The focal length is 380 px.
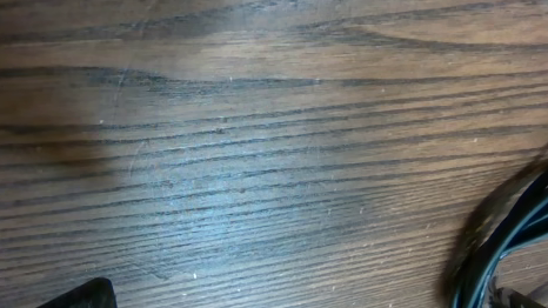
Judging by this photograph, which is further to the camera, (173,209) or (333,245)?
(333,245)

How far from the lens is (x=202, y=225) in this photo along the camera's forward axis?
0.418 feet

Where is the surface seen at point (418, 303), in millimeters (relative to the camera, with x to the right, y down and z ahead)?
(72, 75, 183)

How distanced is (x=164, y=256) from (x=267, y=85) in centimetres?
6.9

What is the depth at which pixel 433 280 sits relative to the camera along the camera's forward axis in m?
0.17

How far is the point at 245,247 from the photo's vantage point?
5.39 inches

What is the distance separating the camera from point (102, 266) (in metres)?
0.13

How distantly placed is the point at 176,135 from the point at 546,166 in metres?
0.15

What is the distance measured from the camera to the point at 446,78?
4.59 inches

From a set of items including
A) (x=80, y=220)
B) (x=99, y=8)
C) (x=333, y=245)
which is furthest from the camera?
(x=333, y=245)

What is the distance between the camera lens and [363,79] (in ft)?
0.36

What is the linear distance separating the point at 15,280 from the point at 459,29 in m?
0.15

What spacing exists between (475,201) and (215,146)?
110mm

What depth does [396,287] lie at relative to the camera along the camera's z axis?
17.1 cm

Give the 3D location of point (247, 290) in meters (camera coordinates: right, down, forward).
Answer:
(-0.010, 0.054, 0.150)

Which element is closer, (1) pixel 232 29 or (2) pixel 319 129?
(1) pixel 232 29

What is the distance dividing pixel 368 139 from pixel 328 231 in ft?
0.13

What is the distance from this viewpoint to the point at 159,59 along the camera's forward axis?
0.319 feet

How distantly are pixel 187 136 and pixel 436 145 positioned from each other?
0.276 feet

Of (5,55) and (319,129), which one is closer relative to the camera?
(5,55)

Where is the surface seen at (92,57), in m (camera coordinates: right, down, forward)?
(-0.042, -0.023, 0.094)

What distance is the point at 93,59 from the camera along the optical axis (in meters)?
0.09

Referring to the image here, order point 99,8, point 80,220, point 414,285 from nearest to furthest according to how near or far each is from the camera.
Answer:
point 99,8, point 80,220, point 414,285
